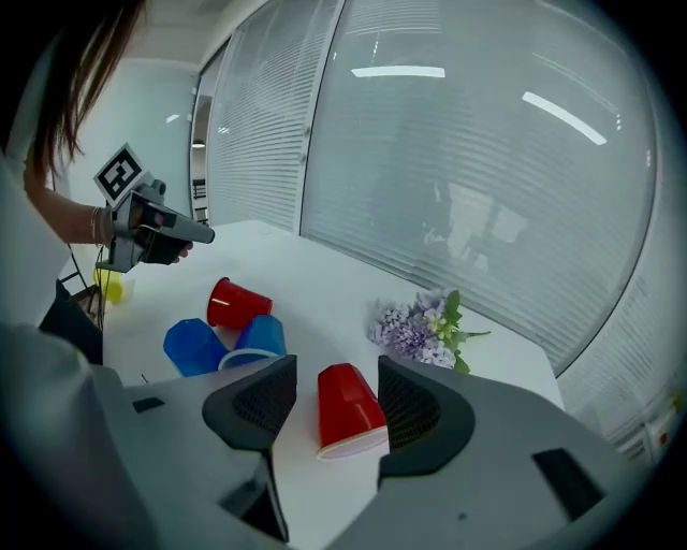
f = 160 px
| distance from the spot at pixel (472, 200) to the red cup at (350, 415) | 0.45 m |
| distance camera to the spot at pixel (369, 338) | 0.24 m |
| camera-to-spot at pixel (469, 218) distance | 0.31 m |
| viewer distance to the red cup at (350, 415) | 0.10 m |
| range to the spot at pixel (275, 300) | 0.29 m |
